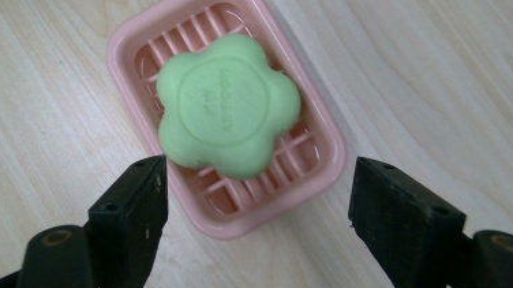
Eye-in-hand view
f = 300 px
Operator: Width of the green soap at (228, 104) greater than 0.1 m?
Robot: No.
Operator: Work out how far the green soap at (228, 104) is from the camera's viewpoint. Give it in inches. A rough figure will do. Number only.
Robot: 5
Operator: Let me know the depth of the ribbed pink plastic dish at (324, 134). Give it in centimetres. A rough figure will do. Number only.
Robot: 14
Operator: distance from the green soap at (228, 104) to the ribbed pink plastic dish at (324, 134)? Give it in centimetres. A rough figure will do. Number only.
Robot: 5
